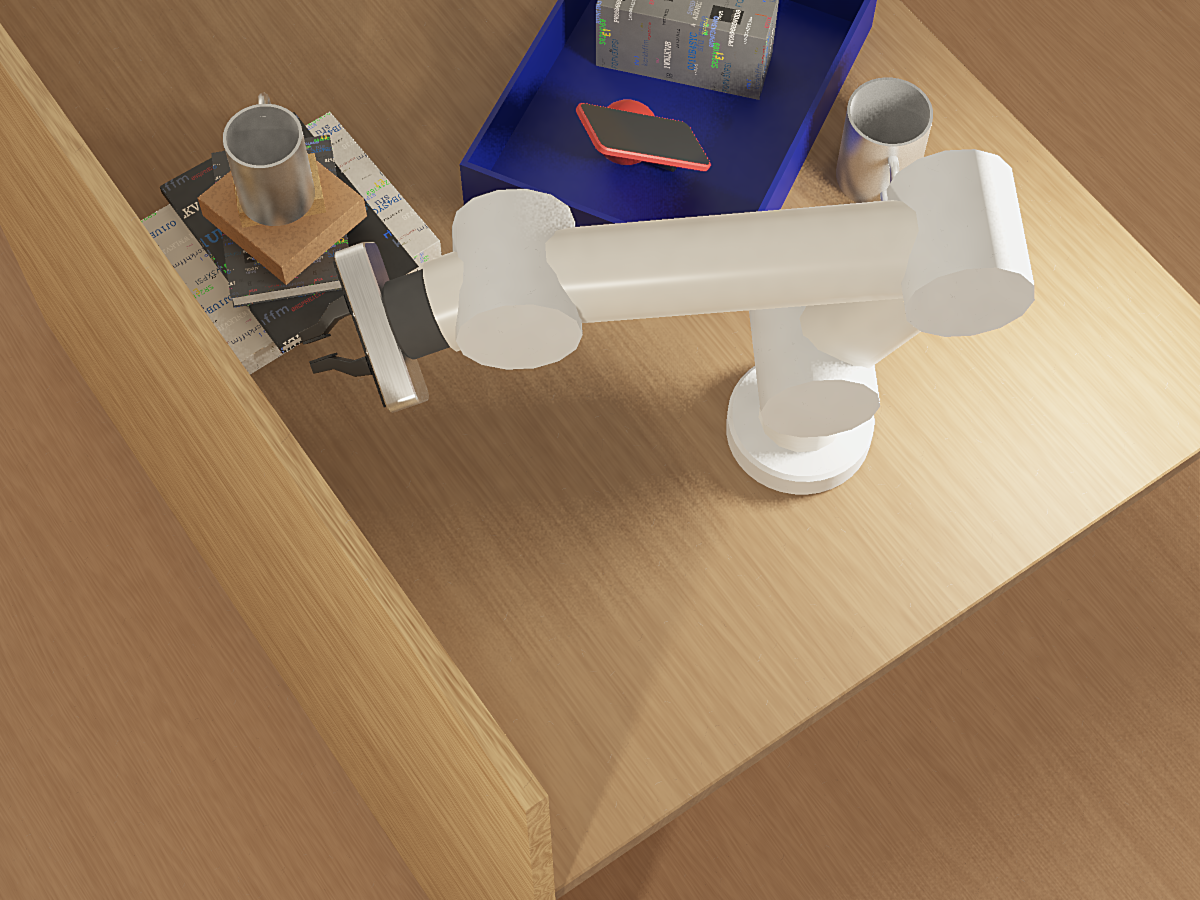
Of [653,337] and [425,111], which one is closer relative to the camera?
[653,337]

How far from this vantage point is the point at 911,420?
6.359ft

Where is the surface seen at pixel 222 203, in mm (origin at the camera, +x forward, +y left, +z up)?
(1943, 371, 242)

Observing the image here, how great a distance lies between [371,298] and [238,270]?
0.29 meters

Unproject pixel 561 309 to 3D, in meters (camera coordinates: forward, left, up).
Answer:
(1.652, 0.032, 0.117)

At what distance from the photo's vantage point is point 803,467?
1874 mm

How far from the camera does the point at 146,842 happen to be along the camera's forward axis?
8.427ft

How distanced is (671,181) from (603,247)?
42.4cm

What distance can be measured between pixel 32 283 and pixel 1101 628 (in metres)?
1.56

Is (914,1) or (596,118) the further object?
(914,1)

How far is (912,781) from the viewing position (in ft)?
8.56

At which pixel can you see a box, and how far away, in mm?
(689, 41), 2060 mm

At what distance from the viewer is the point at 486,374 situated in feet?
6.43

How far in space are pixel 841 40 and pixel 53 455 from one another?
132.5 centimetres

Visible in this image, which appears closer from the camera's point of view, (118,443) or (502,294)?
(502,294)

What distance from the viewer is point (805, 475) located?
187.1 centimetres

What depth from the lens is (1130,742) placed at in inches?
103.72

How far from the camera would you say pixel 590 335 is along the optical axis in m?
1.98
